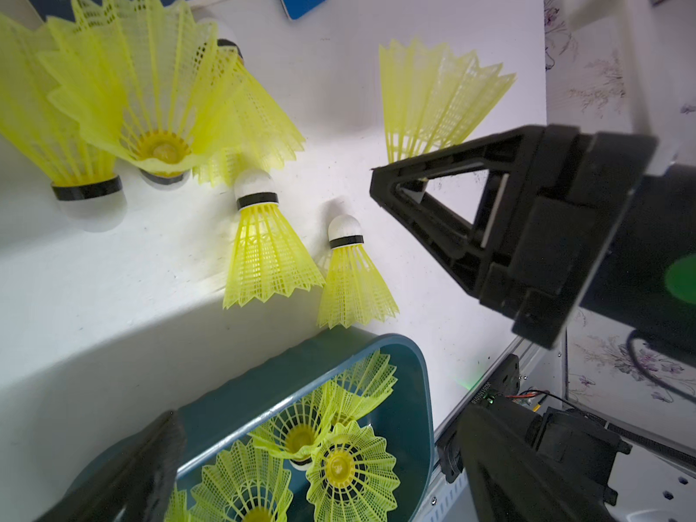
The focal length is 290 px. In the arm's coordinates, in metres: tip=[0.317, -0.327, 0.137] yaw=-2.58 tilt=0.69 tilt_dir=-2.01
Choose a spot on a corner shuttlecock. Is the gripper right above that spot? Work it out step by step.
Corner shuttlecock: pixel (358, 299)
Where the gripper would land: (221, 320)
Gap right in the picture ≈ 0.083 m
Gap up in the picture ≈ 0.009 m
Picture right, in the arm's axes = (cos(yaw), sin(yaw)) = (cos(-2.58), sin(-2.58)) = (-0.846, -0.533)
Picture up, in the arm's axes = (-sin(yaw), cos(yaw)) = (0.533, -0.846)
Move = gap right * picture right + gap up * picture up = 0.083 * (-0.846, -0.533) + 0.009 * (0.533, -0.846) = (-0.065, -0.052) m
Target = tip + move = (0.317, -0.327) + (-0.065, -0.052) = (0.252, -0.379) m
Length of the move = sqrt((-0.065)^2 + (-0.052)^2) = 0.083 m
Lined up (within 0.02 m)? 0.083 >= 0.02, so no
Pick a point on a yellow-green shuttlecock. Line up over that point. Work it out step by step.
Yellow-green shuttlecock: pixel (242, 492)
Where the gripper would land: (221, 320)
Gap right in the picture ≈ 0.009 m
Gap up in the picture ≈ -0.121 m
Picture right, in the arm's axes = (cos(yaw), sin(yaw)) = (cos(-2.58), sin(-2.58)) = (-0.846, -0.533)
Picture up, in the arm's axes = (-sin(yaw), cos(yaw)) = (0.533, -0.846)
Move = gap right * picture right + gap up * picture up = 0.009 * (-0.846, -0.533) + (-0.121) * (0.533, -0.846) = (-0.072, 0.098) m
Target = tip + move = (0.317, -0.327) + (-0.072, 0.098) = (0.245, -0.229) m
Length of the move = sqrt((-0.072)^2 + 0.098^2) = 0.122 m
Lined up before moving (within 0.02 m)? 0.122 >= 0.02, so no
